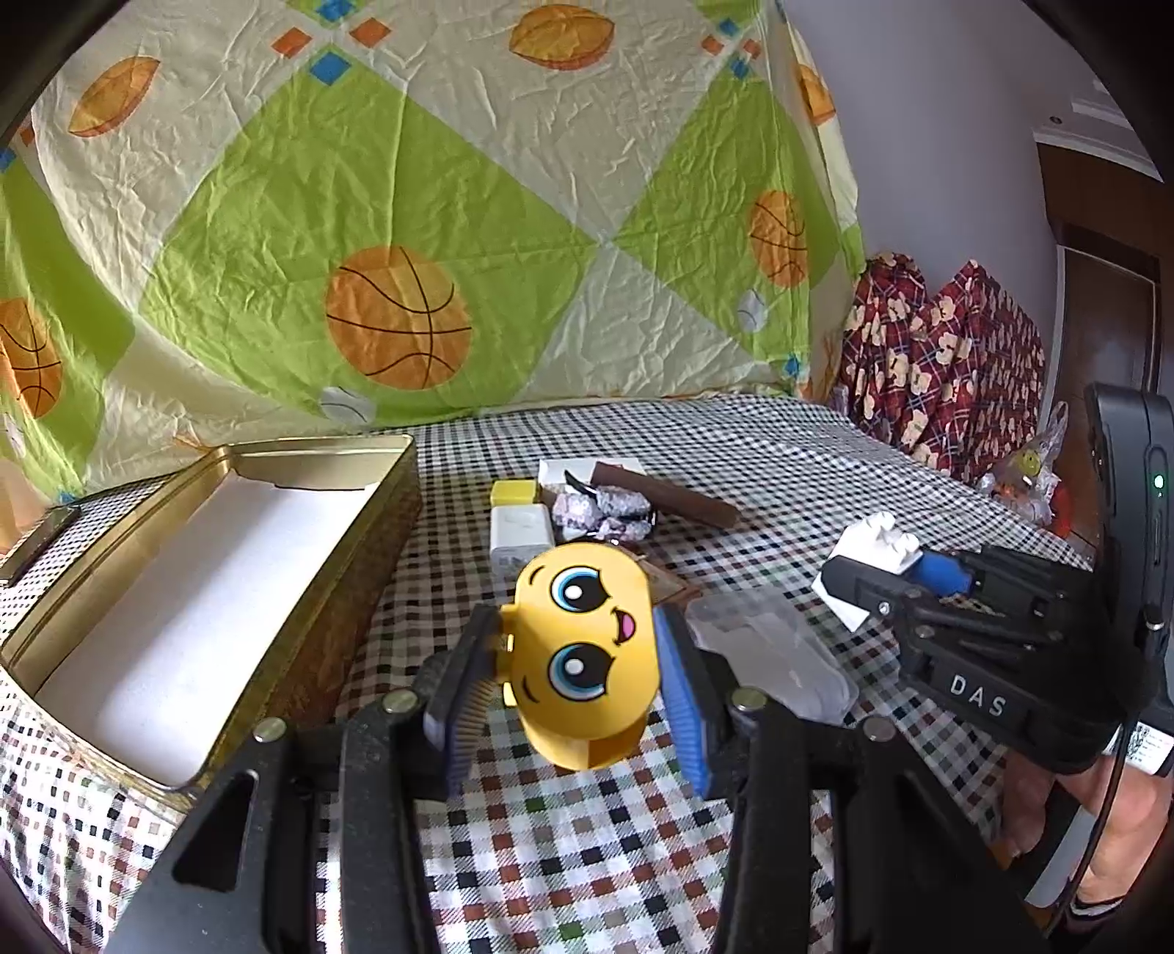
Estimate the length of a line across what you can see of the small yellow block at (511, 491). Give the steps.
Real size ~ 3.2 cm
Edges: (490, 494), (538, 489)
Size in pixels = sqrt((538 - 490)**2 + (494 - 489)**2) = 48 px
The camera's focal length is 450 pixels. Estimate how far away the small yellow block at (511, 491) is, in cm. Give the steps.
Depth = focal length * real size / size in pixels = 450 * 3.2 / 48 = 30.0 cm
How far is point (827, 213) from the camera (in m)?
0.583
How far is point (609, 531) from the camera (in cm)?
24.9
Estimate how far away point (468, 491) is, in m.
0.351
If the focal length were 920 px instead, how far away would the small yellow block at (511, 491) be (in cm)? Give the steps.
Depth = focal length * real size / size in pixels = 920 * 3.2 / 48 = 61.3 cm
